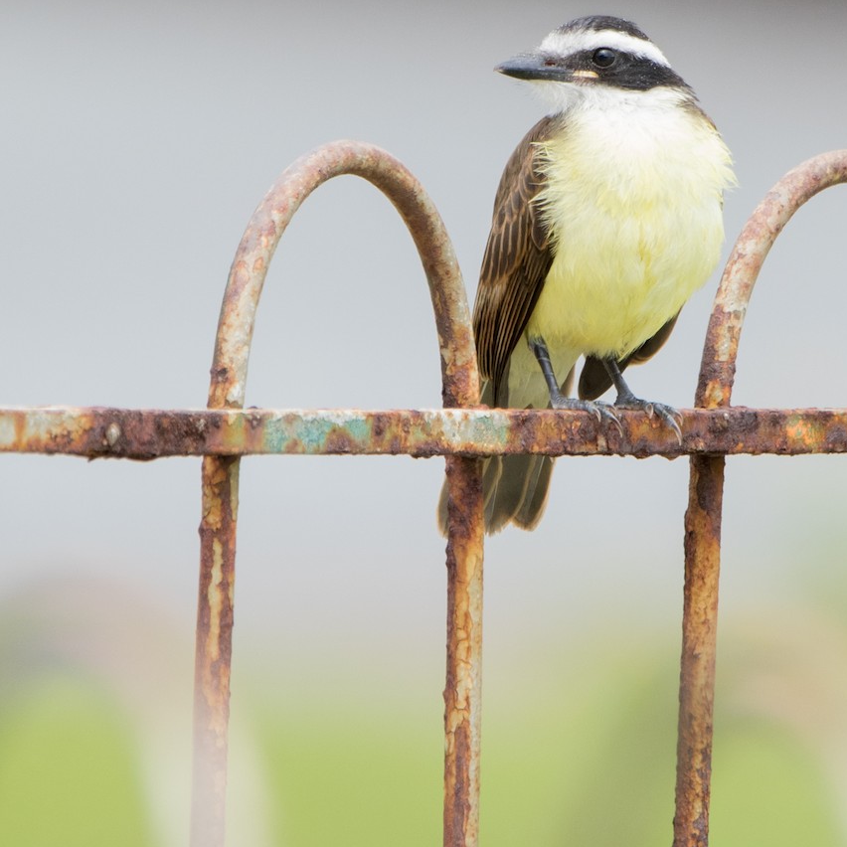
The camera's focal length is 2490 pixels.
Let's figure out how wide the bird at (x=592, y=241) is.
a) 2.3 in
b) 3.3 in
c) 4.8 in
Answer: b
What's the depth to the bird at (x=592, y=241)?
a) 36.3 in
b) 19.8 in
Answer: a
